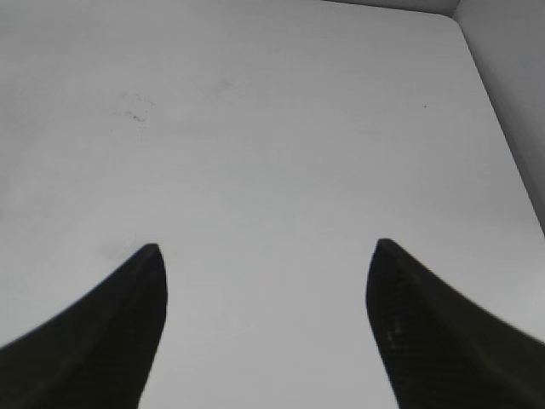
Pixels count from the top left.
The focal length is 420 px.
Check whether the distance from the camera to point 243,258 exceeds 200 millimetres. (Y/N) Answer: Y
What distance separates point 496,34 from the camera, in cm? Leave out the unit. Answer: 53.8
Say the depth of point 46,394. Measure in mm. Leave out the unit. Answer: 57
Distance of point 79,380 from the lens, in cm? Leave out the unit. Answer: 6.6
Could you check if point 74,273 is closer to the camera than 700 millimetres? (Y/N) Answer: Y
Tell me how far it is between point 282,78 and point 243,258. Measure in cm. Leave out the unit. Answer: 24.3
